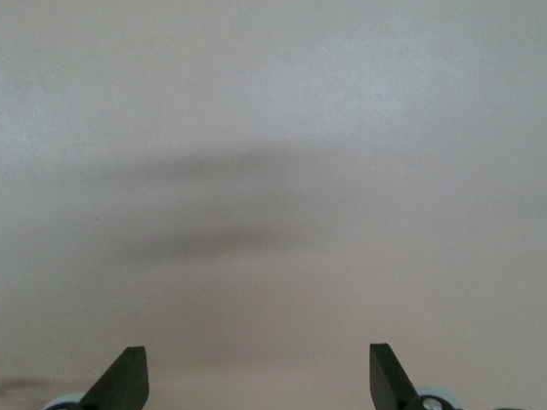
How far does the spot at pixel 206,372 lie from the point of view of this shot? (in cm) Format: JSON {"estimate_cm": 58.0}
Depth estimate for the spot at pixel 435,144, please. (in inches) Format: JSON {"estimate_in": 19.0}
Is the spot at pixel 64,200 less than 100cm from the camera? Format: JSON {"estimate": true}
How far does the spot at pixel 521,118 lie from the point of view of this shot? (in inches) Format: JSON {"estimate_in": 18.4}
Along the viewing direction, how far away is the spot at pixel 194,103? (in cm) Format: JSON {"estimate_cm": 49.0}
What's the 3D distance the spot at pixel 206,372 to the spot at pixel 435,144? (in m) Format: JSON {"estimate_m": 0.469}
